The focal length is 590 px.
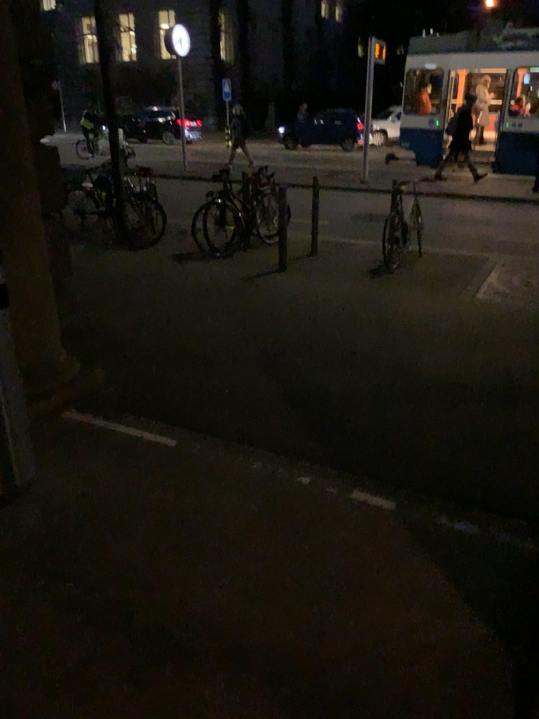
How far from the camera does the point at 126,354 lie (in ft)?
14.1

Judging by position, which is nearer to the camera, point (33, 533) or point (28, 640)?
point (28, 640)

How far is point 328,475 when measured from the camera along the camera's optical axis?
268 cm

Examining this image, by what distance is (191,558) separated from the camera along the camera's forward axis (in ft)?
6.89

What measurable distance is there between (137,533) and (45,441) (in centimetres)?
88

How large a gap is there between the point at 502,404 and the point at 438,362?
2.29 ft

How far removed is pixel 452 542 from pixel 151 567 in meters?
1.09

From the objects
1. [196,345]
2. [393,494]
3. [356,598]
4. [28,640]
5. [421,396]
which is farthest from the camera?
[196,345]

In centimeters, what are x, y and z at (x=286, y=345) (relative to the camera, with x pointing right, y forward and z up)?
(14, 451, 5)

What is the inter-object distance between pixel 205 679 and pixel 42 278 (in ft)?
6.90

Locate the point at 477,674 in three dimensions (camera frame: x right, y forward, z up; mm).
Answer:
(583, 1658, -899)

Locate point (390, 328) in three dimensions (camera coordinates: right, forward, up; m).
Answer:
(1.01, 4.90, 0.19)

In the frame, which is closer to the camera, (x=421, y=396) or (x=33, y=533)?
(x=33, y=533)

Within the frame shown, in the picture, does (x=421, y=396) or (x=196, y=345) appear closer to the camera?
(x=421, y=396)

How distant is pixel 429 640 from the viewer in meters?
1.77

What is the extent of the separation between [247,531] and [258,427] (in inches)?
43.6

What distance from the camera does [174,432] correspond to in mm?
2988

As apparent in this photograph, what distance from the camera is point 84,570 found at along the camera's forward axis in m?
2.04

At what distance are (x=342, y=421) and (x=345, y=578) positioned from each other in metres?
1.44

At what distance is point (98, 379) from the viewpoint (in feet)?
11.3

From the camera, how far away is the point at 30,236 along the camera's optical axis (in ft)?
9.68

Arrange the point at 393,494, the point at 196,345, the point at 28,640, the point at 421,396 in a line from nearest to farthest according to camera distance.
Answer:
1. the point at 28,640
2. the point at 393,494
3. the point at 421,396
4. the point at 196,345

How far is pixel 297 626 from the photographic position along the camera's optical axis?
1.83 meters
